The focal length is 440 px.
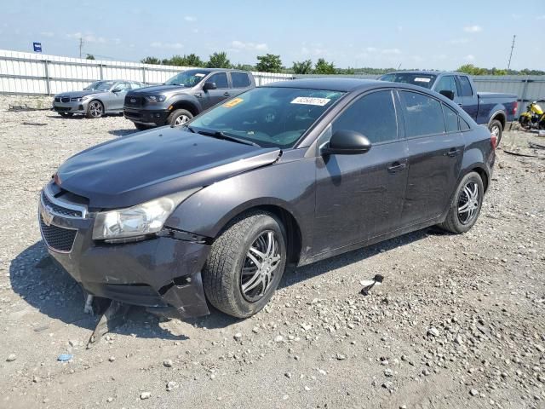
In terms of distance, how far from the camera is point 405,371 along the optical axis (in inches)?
109

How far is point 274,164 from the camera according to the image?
10.5ft

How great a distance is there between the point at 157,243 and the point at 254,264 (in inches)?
29.4

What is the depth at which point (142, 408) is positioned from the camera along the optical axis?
2352 millimetres

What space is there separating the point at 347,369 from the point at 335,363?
90 millimetres

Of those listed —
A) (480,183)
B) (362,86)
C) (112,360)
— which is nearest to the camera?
(112,360)

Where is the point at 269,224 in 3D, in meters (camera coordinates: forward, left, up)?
(3.13, 0.02, -0.14)

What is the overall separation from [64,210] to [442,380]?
8.58 feet

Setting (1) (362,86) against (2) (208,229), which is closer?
(2) (208,229)

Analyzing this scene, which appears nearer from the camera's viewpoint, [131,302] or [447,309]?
[131,302]

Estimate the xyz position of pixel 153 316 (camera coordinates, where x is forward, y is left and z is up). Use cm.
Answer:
(317, 85, -80)

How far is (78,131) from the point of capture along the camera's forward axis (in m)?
12.3

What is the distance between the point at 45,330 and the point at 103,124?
12166 mm

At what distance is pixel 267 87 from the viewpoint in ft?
14.6

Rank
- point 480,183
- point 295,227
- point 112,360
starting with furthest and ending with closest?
point 480,183
point 295,227
point 112,360

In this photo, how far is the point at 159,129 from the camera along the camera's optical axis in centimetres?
420

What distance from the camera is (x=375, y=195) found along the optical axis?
3822 mm

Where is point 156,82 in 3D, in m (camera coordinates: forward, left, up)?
(26.42, 6.93, 7.29)

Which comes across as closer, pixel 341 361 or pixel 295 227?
pixel 341 361

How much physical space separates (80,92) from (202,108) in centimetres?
644

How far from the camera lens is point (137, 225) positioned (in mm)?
2680

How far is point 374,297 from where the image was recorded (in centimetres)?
365

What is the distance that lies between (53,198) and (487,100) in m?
10.9
